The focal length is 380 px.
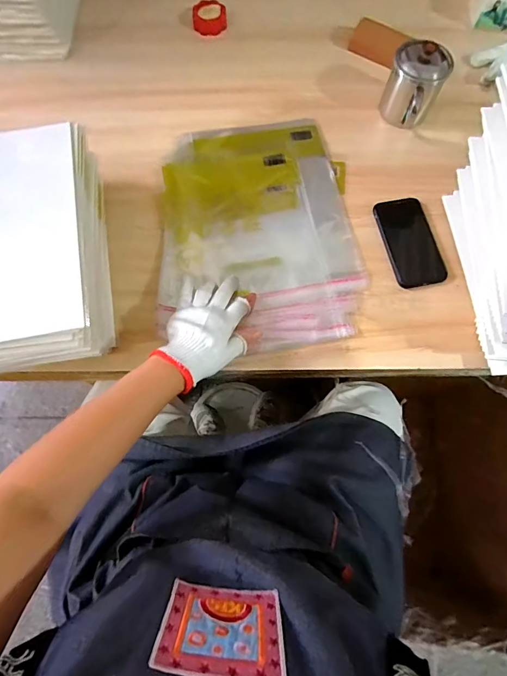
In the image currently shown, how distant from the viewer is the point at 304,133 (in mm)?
641

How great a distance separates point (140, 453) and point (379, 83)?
741mm

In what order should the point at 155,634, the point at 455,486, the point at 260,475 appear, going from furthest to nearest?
the point at 455,486 > the point at 260,475 > the point at 155,634

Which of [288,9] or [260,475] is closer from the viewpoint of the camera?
[260,475]

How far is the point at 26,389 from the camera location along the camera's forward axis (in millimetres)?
1339

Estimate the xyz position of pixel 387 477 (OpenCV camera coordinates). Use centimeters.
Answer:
(19.2, 20.1, 55.0)

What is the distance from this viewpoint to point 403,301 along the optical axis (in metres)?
0.56

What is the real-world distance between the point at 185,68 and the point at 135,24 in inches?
5.51

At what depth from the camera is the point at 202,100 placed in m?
0.68

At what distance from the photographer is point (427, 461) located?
4.096 ft

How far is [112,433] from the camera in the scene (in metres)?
0.38

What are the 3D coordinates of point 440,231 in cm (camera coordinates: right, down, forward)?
(29.3, -16.6, 59.8)

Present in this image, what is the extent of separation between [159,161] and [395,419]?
1.904ft

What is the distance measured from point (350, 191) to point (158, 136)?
0.33 m

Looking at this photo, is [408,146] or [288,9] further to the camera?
[288,9]

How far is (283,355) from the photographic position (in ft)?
1.78

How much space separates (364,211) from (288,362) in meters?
0.27

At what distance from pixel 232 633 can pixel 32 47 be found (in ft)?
2.98

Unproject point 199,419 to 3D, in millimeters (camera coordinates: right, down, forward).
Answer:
(-146, 220, 1027)

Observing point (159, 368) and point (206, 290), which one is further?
point (206, 290)

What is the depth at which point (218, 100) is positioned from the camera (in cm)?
67.9

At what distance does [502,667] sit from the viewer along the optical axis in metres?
1.22

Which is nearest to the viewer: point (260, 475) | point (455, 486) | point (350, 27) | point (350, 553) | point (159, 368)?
point (159, 368)
